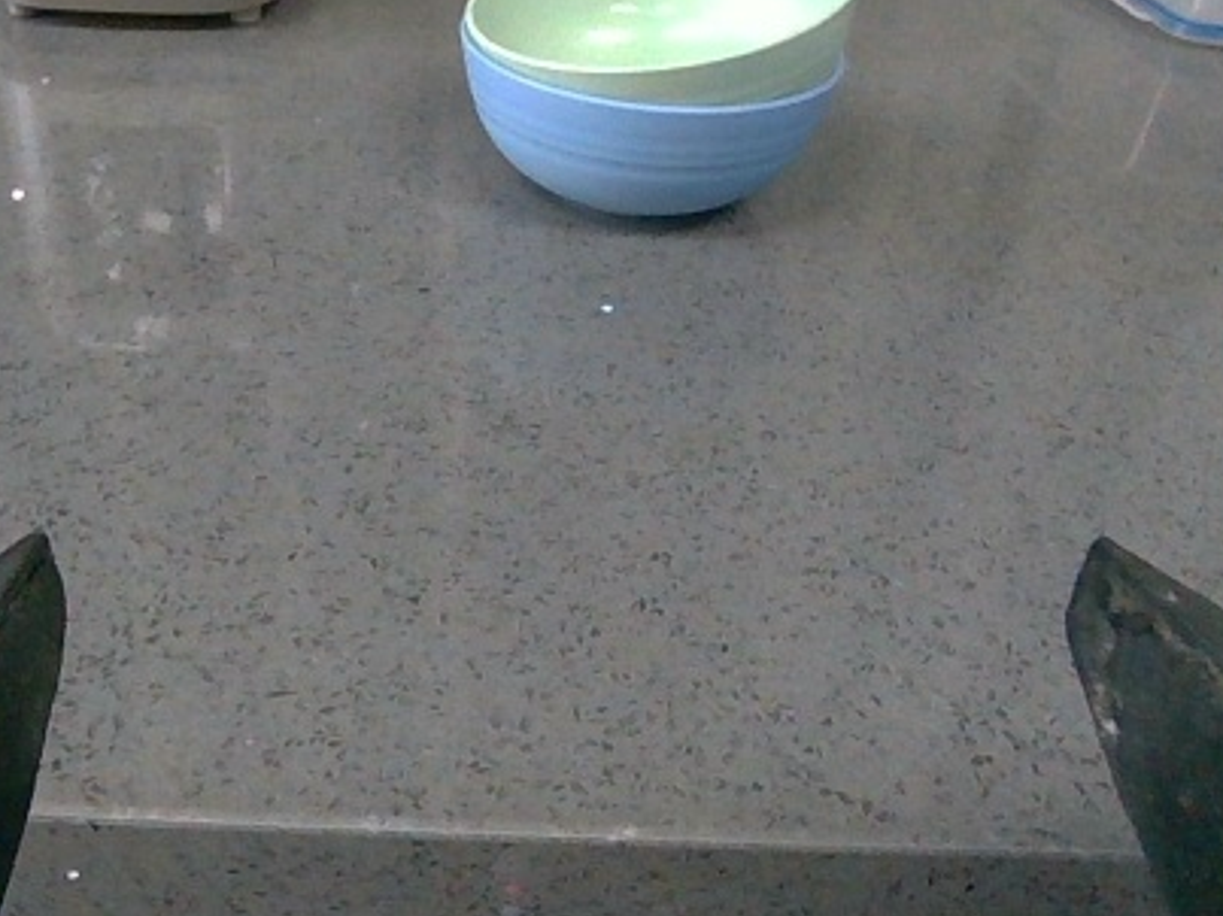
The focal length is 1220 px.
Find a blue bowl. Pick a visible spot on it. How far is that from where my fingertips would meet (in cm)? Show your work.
Where the fingertips would meet: pixel (548, 582), depth ≈ 10.2 cm
Blue bowl: pixel (647, 159), depth ≈ 38.8 cm
Ahead = object depth - fingertip depth = 38.8 - 10.2 = 28.6 cm
Right of the fingertips ≈ 5.7 cm
Down from the fingertips ≈ -7.5 cm
Distance = √(ahead² + right² + down²) = √(28.6² + 5.7² + (-7.5)²) = 30.1 cm
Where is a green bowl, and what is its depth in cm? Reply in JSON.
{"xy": [675, 7], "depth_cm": 47.7}
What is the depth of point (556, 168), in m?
0.412
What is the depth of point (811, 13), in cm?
44.0
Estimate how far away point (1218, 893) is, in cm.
8.4
